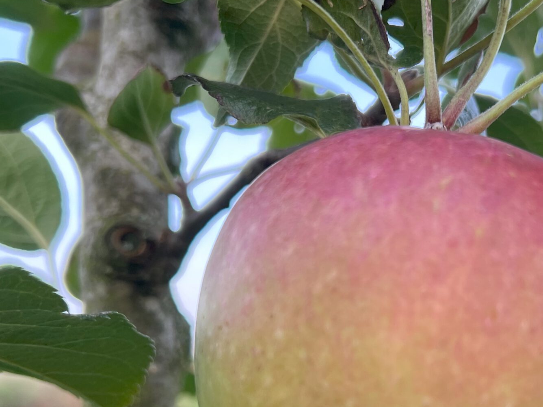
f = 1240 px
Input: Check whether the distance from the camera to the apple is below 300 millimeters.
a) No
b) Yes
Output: b
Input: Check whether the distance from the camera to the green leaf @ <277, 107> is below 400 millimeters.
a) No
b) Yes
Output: b
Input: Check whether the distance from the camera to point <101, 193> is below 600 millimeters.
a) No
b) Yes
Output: b
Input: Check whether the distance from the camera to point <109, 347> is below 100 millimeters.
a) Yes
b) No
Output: b
